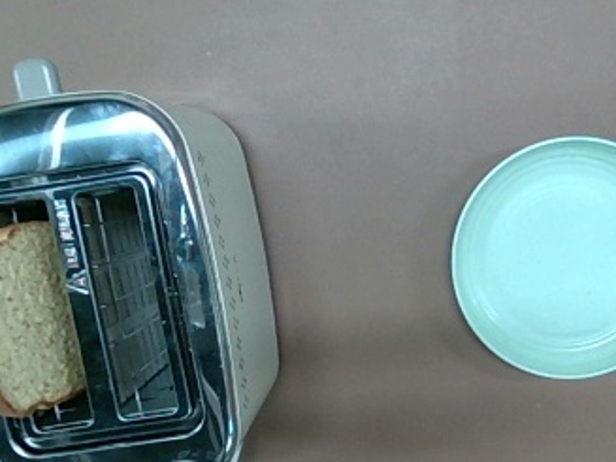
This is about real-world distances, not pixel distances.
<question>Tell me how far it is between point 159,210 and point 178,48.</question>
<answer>21.9 cm</answer>
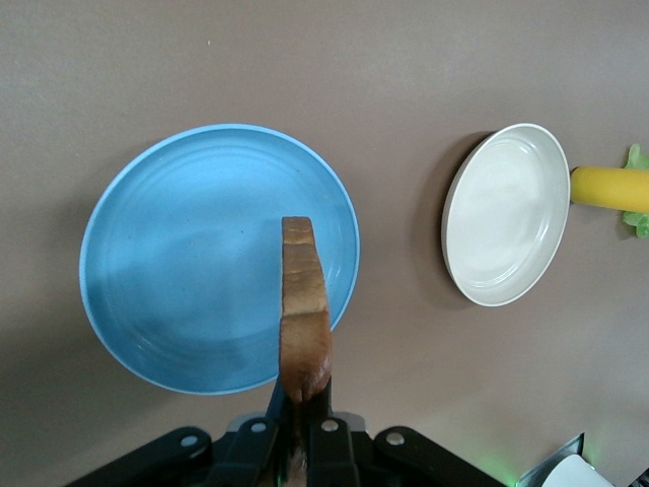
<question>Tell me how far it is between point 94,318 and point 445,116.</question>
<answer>33.5 cm</answer>
